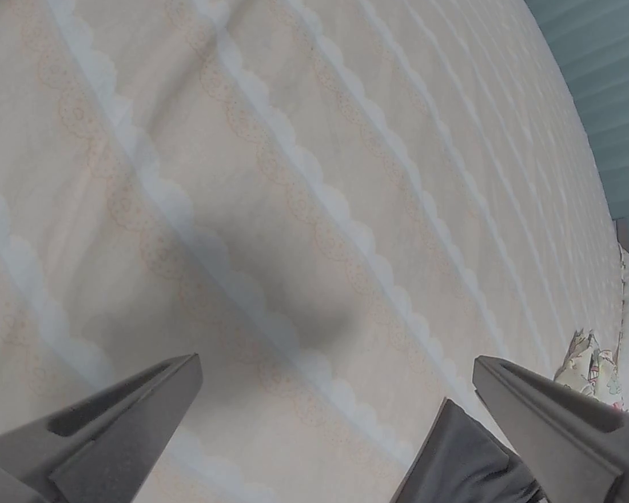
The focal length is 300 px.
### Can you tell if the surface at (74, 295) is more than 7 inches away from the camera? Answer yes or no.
no

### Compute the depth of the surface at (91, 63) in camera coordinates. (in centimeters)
I'd estimate 11.0 centimeters.

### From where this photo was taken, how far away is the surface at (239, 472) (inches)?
The depth is 5.5 inches.

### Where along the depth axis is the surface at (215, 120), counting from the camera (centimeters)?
Close to 14.5 centimeters.

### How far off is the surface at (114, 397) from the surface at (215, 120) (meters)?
It comes to 0.134 meters.

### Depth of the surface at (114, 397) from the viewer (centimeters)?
The depth is 6.4 centimeters.

